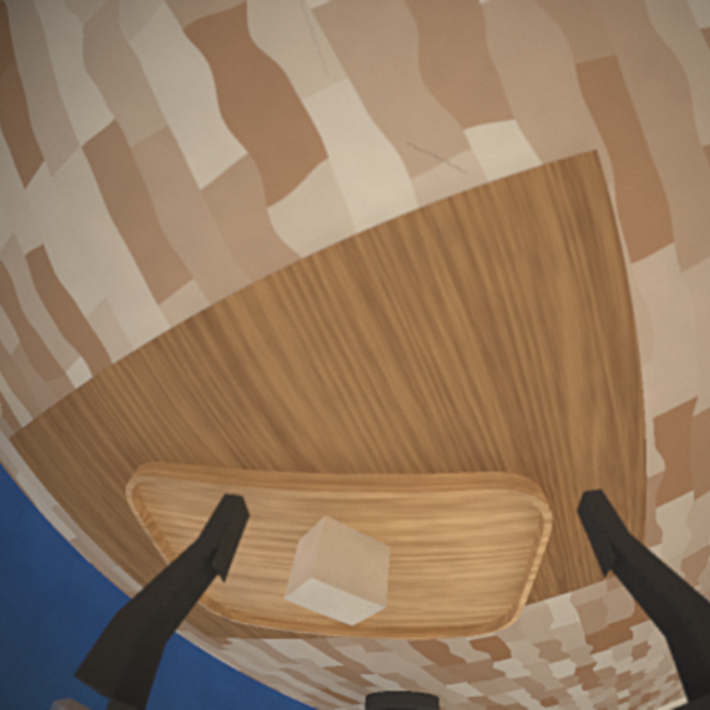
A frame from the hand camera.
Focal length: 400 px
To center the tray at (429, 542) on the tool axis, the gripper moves 0.009 metres right and 0.080 metres down.
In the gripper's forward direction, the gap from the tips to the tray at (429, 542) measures 0.050 metres.
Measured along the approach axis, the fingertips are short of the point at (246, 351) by 0.053 metres.
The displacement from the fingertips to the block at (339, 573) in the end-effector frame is 0.034 metres left, 0.068 metres down and 0.022 metres forward.
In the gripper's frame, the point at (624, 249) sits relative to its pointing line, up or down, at 0.071 metres up.
